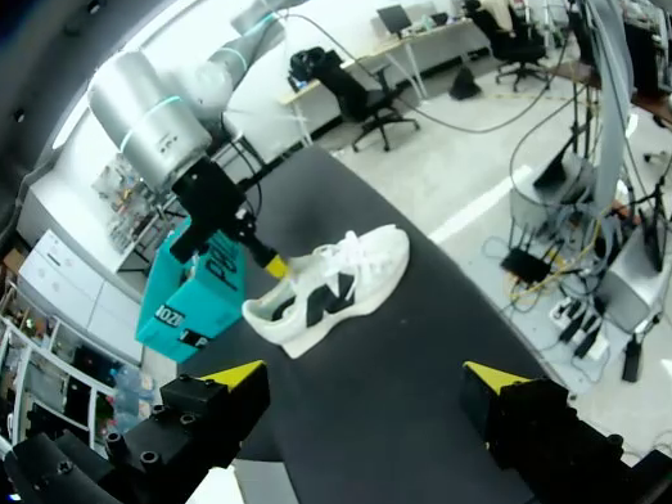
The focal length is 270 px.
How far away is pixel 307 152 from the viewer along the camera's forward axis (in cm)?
102.7

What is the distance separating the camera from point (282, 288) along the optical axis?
44.2cm

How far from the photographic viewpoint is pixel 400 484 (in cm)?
23.7

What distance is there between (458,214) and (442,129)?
1.100 meters

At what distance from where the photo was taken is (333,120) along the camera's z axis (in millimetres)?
3176

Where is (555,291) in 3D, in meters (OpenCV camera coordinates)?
(0.827, 0.143, 0.775)

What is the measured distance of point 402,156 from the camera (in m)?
2.077

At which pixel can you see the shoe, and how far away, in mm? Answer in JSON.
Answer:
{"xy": [352, 284], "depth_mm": 398}

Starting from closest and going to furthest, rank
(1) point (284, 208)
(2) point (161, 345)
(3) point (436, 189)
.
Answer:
(2) point (161, 345), (1) point (284, 208), (3) point (436, 189)

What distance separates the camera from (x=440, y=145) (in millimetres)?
1933

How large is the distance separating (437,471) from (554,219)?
39.61 inches

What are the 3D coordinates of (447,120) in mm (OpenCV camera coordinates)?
(987, -1222, 2124)

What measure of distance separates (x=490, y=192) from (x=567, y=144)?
2.149ft

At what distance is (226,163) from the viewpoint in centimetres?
303.9

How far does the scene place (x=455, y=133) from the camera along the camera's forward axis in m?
1.952

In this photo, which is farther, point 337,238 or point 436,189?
point 436,189

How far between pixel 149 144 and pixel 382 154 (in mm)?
2229

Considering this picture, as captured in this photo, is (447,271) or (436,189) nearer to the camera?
(447,271)
